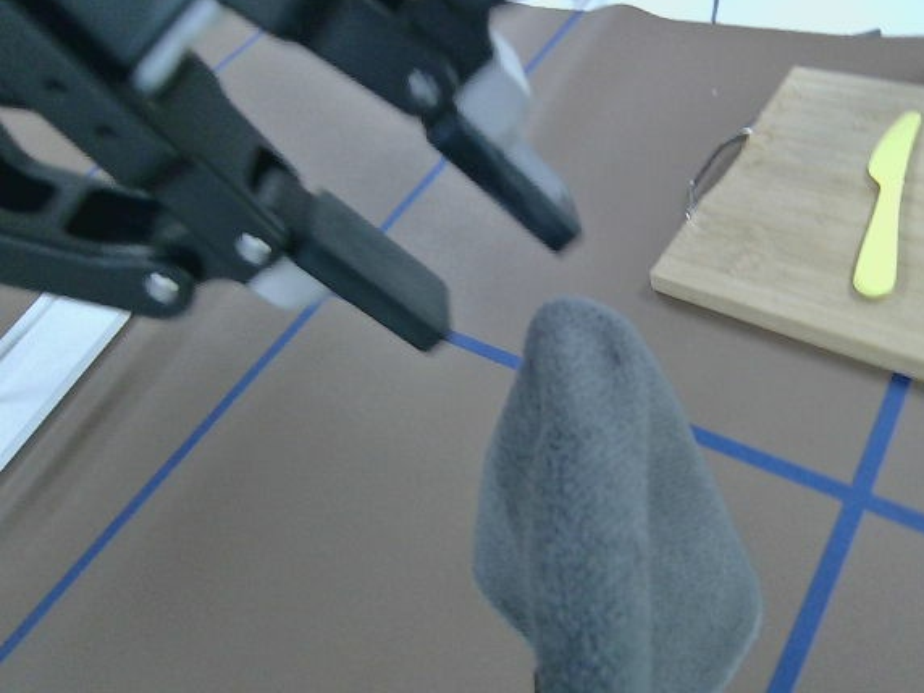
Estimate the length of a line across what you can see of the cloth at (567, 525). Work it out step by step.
Actual size ≈ 6.2 cm
Edges: (474, 567), (704, 465)
Size in pixels = √((704 − 474)² + (567 − 465)²) = 252 px
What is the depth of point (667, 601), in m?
0.162
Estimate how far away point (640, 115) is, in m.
0.633
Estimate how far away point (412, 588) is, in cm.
41.8
